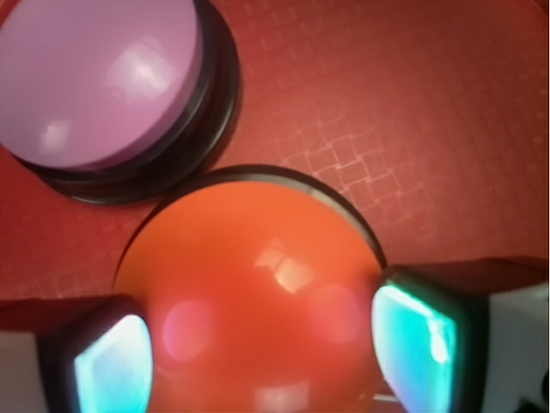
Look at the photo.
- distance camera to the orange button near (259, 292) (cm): 6.9
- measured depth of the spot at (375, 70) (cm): 10.1
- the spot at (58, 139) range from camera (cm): 7.3
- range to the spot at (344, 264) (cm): 6.9
